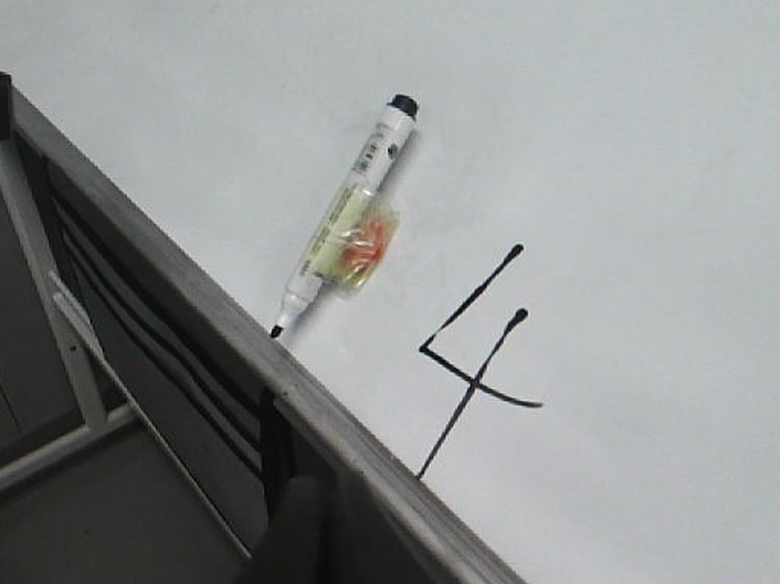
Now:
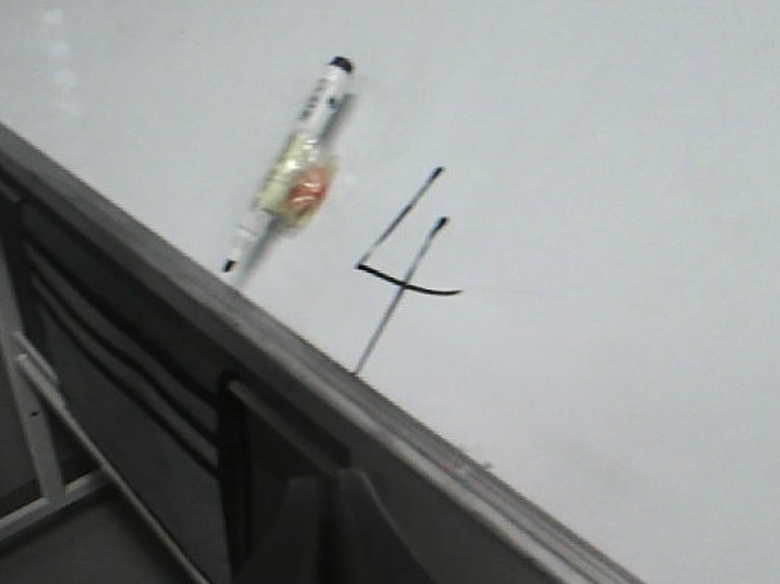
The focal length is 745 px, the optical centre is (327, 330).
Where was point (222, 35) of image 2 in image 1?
[263, 29]
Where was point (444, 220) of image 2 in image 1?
[523, 313]
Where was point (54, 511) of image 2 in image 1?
[96, 439]
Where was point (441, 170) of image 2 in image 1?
[520, 249]
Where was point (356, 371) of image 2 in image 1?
[420, 474]
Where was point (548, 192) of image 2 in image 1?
[652, 300]
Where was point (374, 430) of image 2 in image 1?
[440, 553]
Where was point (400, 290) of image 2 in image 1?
[470, 388]
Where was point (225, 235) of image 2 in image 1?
[270, 282]
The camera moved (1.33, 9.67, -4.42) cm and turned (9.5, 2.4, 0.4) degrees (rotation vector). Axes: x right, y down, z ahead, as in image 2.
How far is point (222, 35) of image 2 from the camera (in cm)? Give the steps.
In image 1: (263, 29)
Lens distortion: small
Without the rotation = (263, 29) rotated by (-9.5, -2.4, -0.4) degrees = (234, 164)
Shift in y = 164 − 35 = 129 px
Pixels from centre = 164 − 330 = -166 px
Depth = (focal length × move down − pixels from centre × move ahead) ÷ shift = (745 × 9.67 − (-166) × (-4.42)) ÷ 129 = (7204.15 − 733.72) ÷ 129 = 6470.43 ÷ 129 = 50.2 cm
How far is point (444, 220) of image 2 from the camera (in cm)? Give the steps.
In image 1: (523, 313)
Lens distortion: small
Without the rotation = (523, 313) rotated by (-9.5, -2.4, -0.4) degrees = (492, 436)
Shift in y = 436 − 220 = 216 px
Pixels from centre = 436 − 330 = 106 px
Depth = (focal length × move down − pixels from centre × move ahead) ÷ shift = (745 × 9.67 − 106 × (-4.42)) ÷ 216 = (7204.15 − (-468.52)) ÷ 216 = 7672.67 ÷ 216 = 35.5 cm
